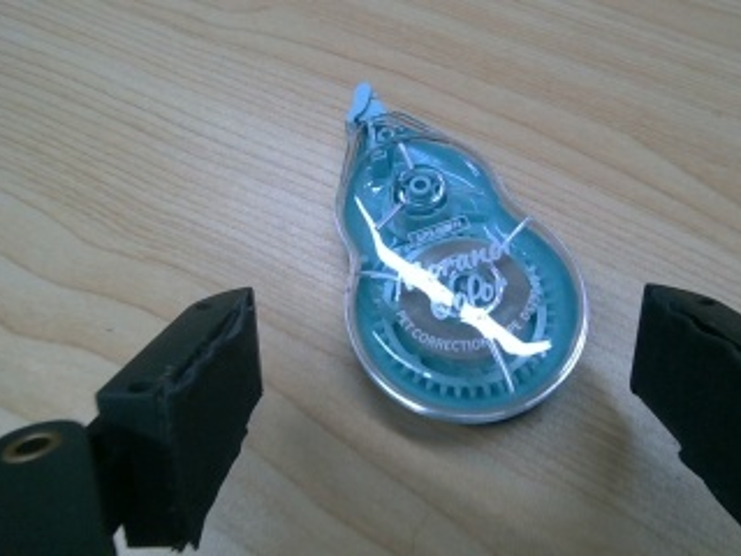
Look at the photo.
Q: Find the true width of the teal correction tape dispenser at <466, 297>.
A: 4.9 cm.
